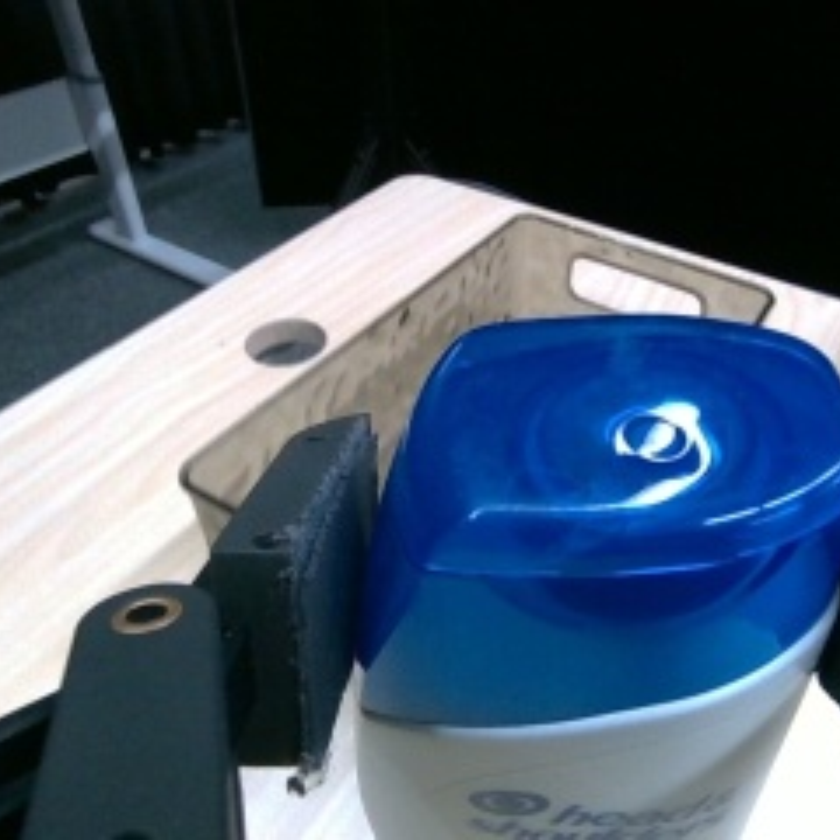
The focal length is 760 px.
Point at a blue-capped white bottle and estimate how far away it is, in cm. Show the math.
Location: (635, 463)
Endpoints: (369, 577), (838, 577)
Apparent size = 838 − 369 = 469 px
True size ≈ 4.8 cm
Distance from the camera = focal length × true size ÷ apparent size = 760 × 4.8 ÷ 469 = 7.8 cm
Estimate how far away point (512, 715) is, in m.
0.076
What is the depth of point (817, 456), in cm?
7.5
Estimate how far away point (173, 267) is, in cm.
168.9
